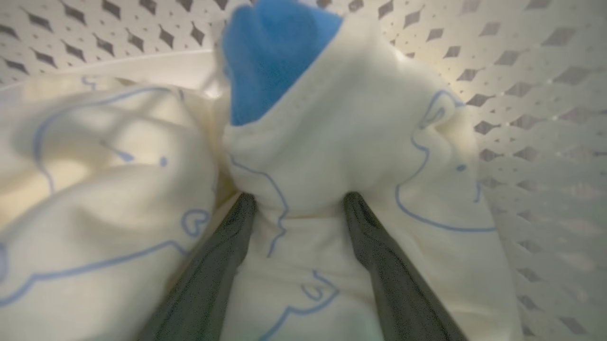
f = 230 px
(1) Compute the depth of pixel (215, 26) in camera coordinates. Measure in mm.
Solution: 106
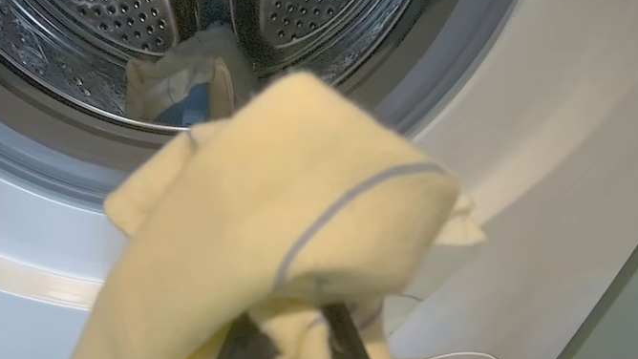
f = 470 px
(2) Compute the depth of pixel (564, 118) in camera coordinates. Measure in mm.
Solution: 277
